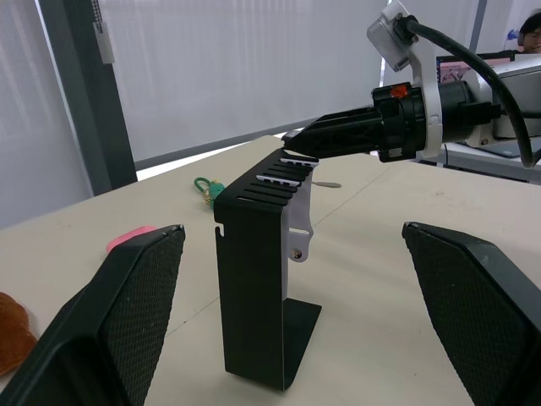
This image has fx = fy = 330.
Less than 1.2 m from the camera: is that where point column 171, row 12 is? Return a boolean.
true

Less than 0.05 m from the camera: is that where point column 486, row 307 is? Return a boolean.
false

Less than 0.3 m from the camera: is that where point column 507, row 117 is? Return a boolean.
true

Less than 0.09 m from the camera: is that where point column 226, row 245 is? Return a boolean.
false

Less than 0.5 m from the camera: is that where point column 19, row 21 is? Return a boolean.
false

